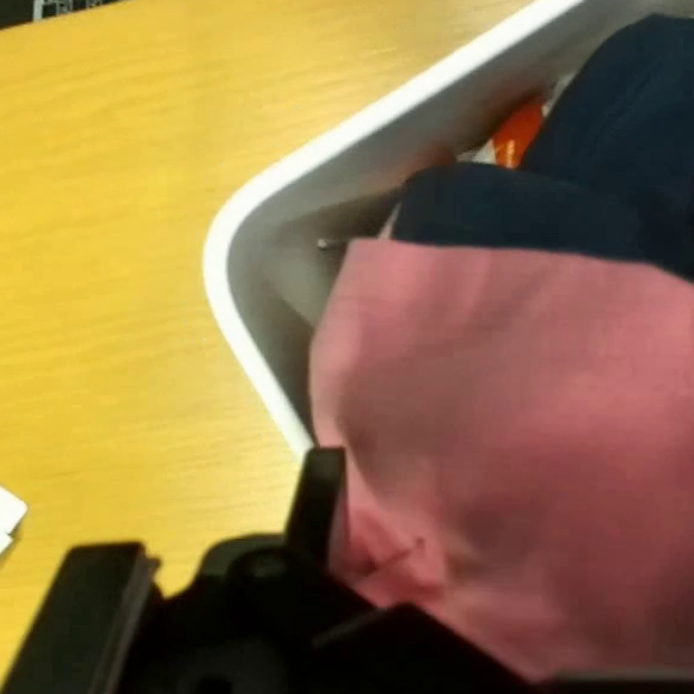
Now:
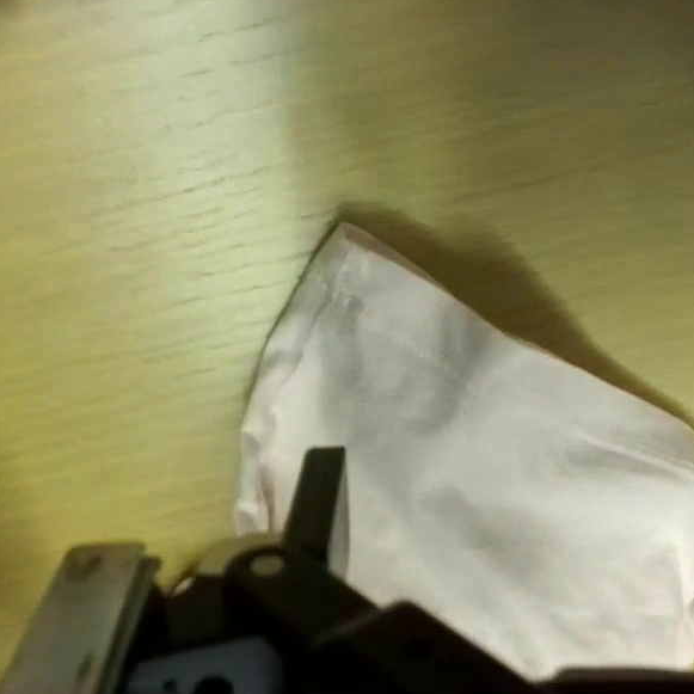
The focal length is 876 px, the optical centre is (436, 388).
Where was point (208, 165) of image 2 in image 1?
hidden
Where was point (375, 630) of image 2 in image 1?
on the gripper
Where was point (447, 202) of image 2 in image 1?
hidden
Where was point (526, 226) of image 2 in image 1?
out of view
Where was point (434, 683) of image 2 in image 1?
on the gripper
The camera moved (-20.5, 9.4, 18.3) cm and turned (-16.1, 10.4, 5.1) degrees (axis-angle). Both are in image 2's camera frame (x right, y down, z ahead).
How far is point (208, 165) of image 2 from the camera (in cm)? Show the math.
In image 1: hidden, so can't triangulate
Depth by eye ≈ 23.7 cm
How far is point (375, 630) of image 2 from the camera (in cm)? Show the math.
In image 1: it moves with the camera, so can't triangulate
Depth by eye ≈ 9.1 cm
